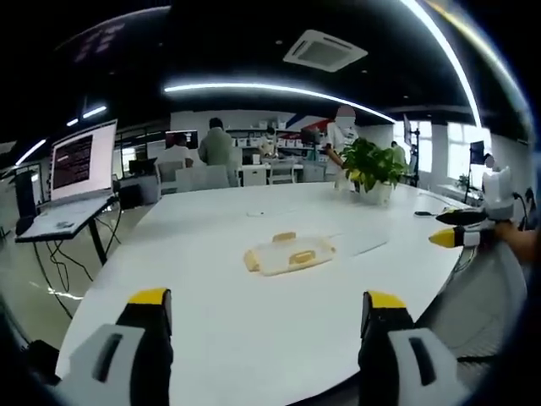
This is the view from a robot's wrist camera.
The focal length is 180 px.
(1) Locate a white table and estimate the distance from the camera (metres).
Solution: <211, 288>, 0.290 metres
